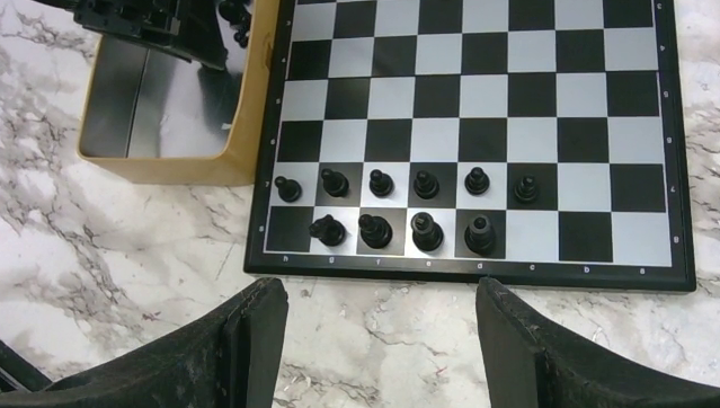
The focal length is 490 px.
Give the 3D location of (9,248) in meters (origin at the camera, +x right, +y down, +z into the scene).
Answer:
(-0.276, 0.036, 0.402)

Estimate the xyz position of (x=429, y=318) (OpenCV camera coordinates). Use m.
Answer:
(0.046, 0.074, 0.312)

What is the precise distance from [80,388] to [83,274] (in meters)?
0.35

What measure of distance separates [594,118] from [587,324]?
130mm

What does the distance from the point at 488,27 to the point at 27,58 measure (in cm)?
39.8

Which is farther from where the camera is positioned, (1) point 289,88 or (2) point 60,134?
(2) point 60,134

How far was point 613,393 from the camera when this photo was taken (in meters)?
0.06

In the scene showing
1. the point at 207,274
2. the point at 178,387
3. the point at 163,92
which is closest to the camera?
the point at 178,387

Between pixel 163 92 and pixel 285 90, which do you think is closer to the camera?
pixel 285 90

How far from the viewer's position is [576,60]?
1.049 ft

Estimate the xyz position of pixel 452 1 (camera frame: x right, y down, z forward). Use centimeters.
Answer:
(6.7, -14.5, 35.3)

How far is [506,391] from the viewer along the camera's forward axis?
10.4 centimetres

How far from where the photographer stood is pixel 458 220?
308mm

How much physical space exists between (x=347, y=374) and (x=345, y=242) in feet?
0.28

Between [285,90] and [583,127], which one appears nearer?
[583,127]

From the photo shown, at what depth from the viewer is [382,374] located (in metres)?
0.31

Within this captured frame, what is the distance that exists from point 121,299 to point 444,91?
0.908ft

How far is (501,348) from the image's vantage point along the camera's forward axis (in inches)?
4.20

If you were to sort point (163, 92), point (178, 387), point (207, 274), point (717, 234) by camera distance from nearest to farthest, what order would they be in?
1. point (178, 387)
2. point (717, 234)
3. point (207, 274)
4. point (163, 92)

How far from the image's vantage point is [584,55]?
31.9 cm

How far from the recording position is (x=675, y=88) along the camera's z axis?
30.0 cm

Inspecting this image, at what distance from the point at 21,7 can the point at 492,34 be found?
426mm

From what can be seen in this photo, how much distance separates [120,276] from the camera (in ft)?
1.22
